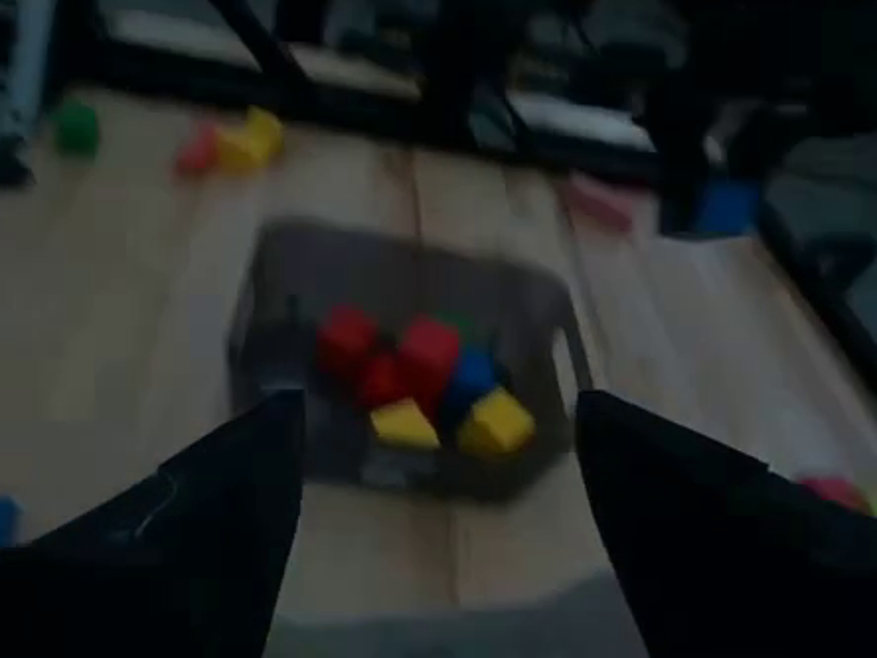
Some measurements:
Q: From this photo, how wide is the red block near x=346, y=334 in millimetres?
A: 33 millimetres
